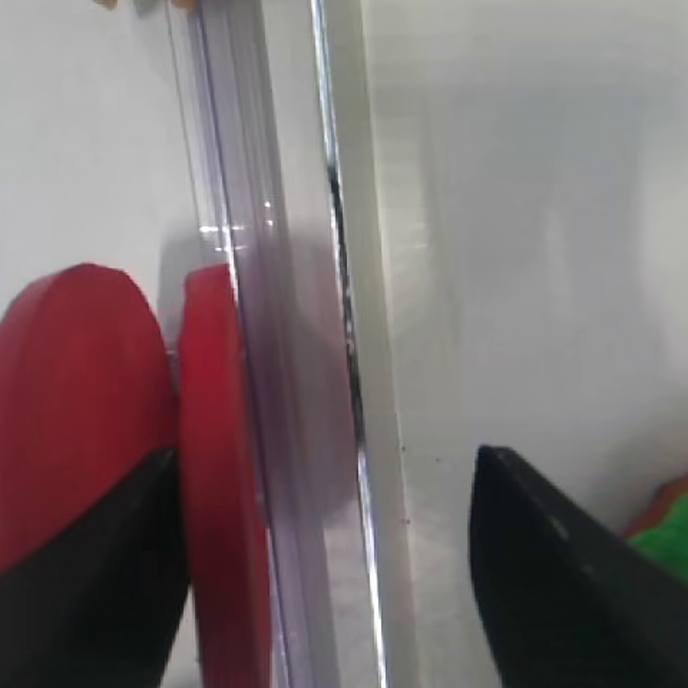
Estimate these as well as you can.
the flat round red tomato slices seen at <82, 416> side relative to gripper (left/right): Left
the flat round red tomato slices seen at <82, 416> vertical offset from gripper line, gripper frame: Up by 1 cm
